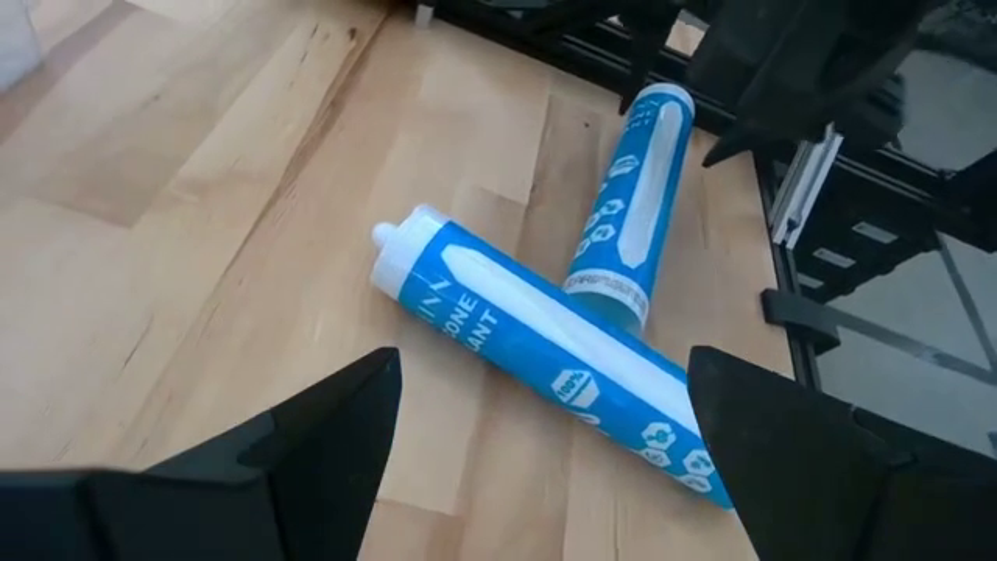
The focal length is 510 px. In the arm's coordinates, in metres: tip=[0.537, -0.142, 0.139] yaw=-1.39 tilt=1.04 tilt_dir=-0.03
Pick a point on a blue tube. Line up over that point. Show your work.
Blue tube: pixel (510, 317)
Where the gripper would land: (419, 517)
Error right in the picture ≈ 0.023 m
Error up in the picture ≈ 0.075 m
Picture right, in the arm's axes = (cos(yaw), sin(yaw)) = (cos(-1.39), sin(-1.39)) = (0.180, -0.984)
Picture up, in the arm's axes = (-sin(yaw), cos(yaw)) = (0.984, 0.180)
Move = error right × picture right + error up × picture up = 0.023 × (0.180, -0.984) + 0.075 × (0.984, 0.180) = (0.078, -0.009) m
Goal = tip + move = (0.537, -0.142) + (0.078, -0.009) = (0.615, -0.151) m
Length of the move = √(0.078² + (-0.009)²) = 0.079 m
Lined up to begin with (within 0.02 m)? 0.079 ≥ 0.02, so no
